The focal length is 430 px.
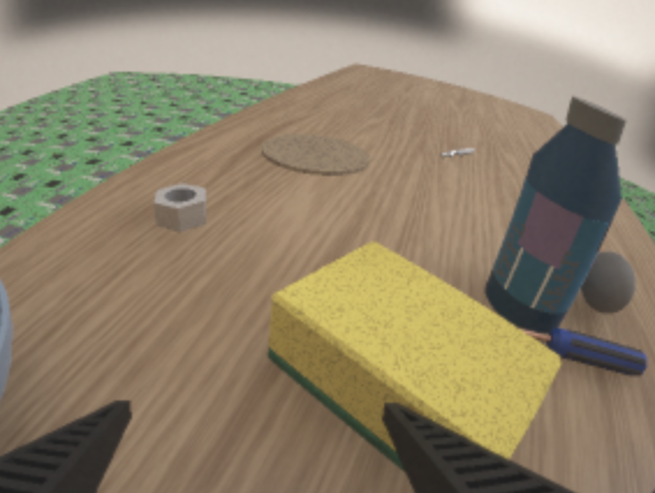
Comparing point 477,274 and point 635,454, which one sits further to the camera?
point 477,274

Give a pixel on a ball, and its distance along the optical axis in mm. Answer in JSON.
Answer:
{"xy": [609, 283], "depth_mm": 227}

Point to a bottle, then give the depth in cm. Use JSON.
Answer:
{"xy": [558, 221], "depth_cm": 18.9}

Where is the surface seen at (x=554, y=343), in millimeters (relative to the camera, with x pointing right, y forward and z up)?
(121, 200, -46)

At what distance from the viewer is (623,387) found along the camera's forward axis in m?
0.19

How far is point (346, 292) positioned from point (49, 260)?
0.18 m

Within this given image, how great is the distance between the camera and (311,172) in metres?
0.35

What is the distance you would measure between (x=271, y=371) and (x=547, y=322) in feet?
0.50

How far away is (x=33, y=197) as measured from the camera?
188.6 cm

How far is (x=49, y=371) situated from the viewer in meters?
0.15

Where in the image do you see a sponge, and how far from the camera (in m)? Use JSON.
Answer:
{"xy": [408, 350], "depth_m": 0.143}

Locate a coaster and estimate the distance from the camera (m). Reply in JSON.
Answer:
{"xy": [315, 153], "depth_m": 0.386}

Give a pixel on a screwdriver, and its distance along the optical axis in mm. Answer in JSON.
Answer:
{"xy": [593, 350], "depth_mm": 195}

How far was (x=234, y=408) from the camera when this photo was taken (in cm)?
15.2

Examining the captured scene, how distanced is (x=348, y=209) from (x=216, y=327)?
5.89 inches

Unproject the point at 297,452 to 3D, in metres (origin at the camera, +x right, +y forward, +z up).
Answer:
(-0.009, 0.140, -0.073)

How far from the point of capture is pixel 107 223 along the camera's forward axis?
254 millimetres

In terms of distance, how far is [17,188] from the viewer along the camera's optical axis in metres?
1.97

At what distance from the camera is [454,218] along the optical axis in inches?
12.67

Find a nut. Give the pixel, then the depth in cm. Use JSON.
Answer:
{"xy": [181, 211], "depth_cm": 24.7}

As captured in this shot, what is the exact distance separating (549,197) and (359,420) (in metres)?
0.14
